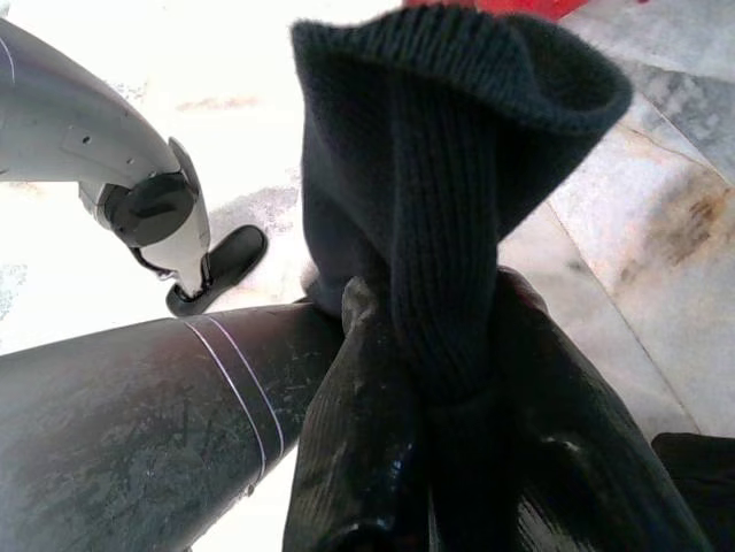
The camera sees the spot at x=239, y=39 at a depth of seventy-eight centimetres.
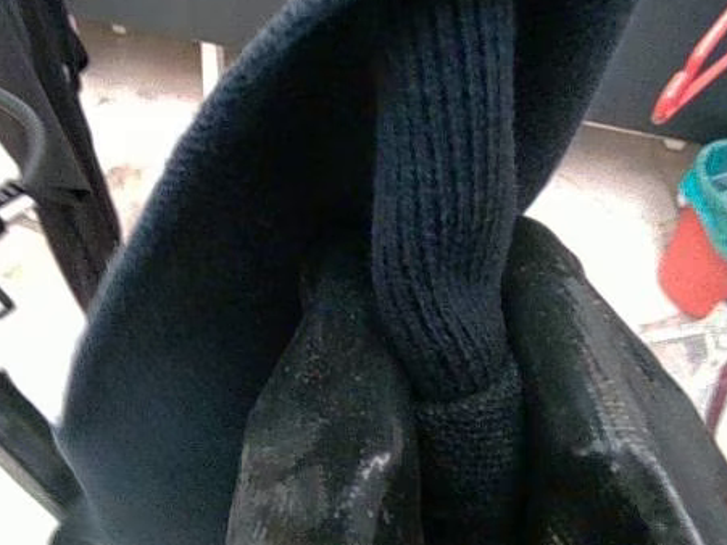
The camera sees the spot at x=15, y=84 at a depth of fifty-six centimetres.
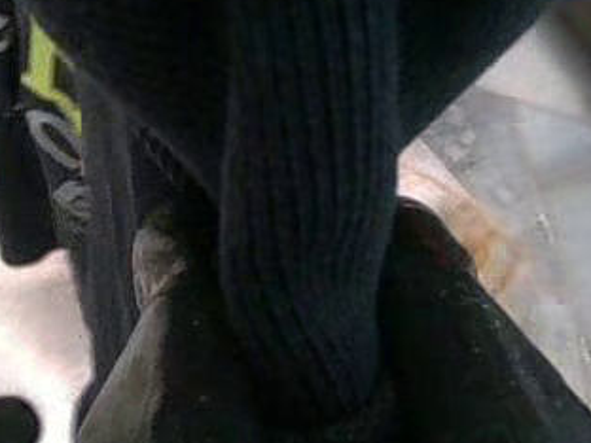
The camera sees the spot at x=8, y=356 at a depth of sixty-eight centimetres.
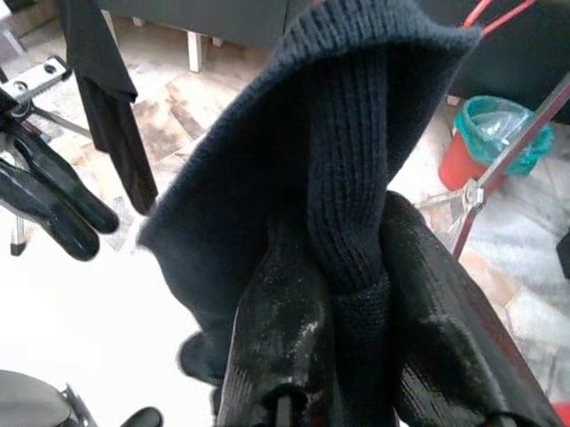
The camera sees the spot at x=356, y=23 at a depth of five centimetres.
